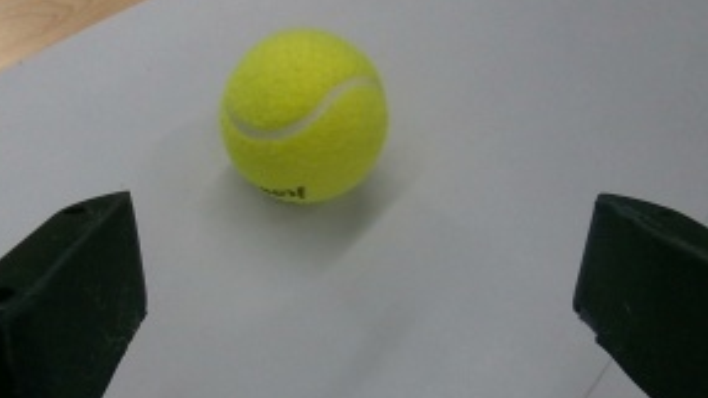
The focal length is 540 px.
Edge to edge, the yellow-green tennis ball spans 6.0cm.
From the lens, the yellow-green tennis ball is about 18.2cm away.
